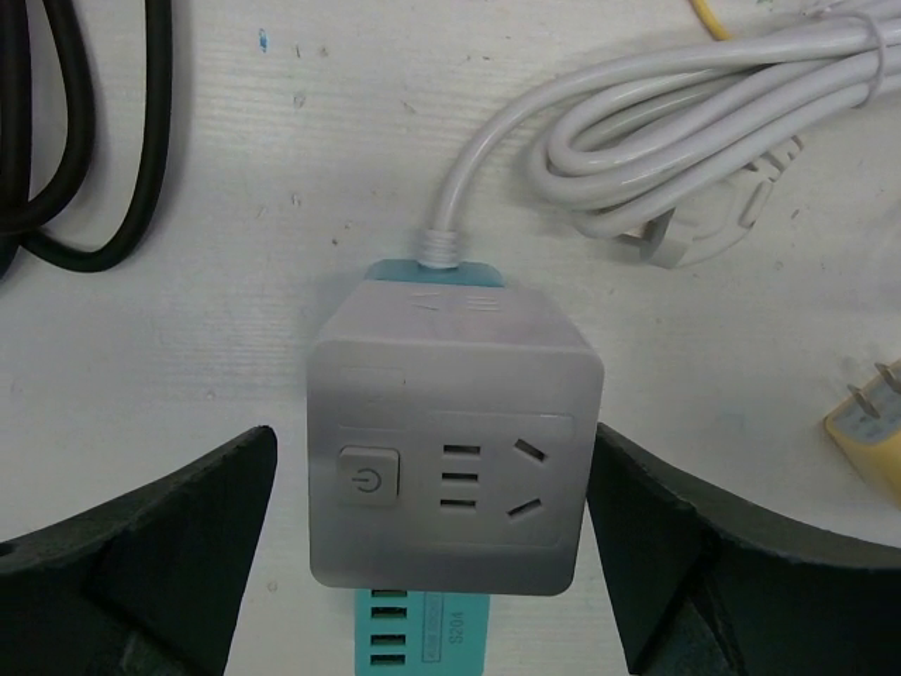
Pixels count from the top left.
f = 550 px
Would a leftward swipe starting at the yellow plug, as seen by the camera, head toward the white power block located at [455, 395]?
Yes
If the white power block located at [455, 395] and the yellow plug were accidentally swapped, on which side of the yellow plug would the white power block located at [455, 395] then be, right or left?
Right
A robot reported the white power block located at [455, 395] as the less distant object compared with the yellow plug. Was that report accurate?
Yes
With one ping from a sonar on the camera, would it pick up the echo off the white power block located at [455, 395] after the one off the yellow plug?
No
